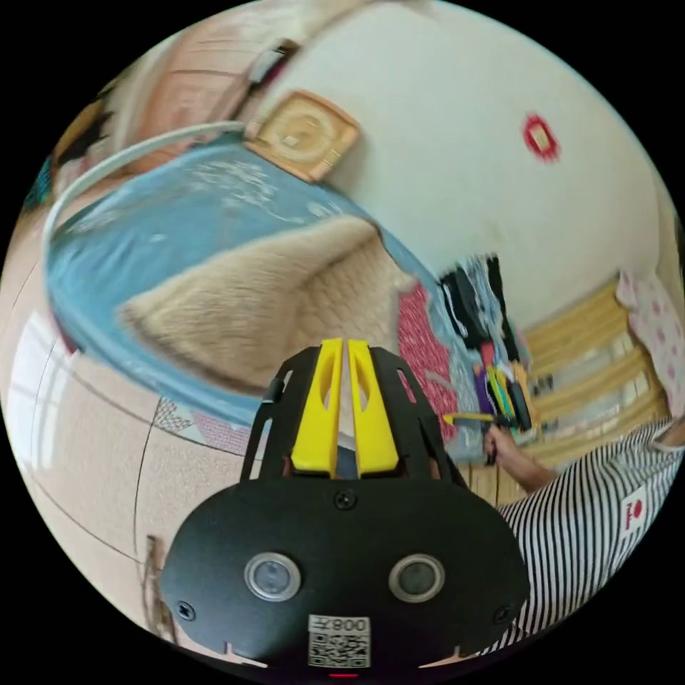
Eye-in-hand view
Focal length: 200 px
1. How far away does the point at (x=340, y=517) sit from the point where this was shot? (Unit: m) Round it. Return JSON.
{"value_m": 0.04}
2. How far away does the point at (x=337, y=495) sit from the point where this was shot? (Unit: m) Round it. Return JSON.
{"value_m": 0.05}
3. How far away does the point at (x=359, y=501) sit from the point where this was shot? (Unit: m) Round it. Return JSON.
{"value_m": 0.05}
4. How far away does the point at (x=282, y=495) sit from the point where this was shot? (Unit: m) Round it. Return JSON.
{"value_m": 0.05}
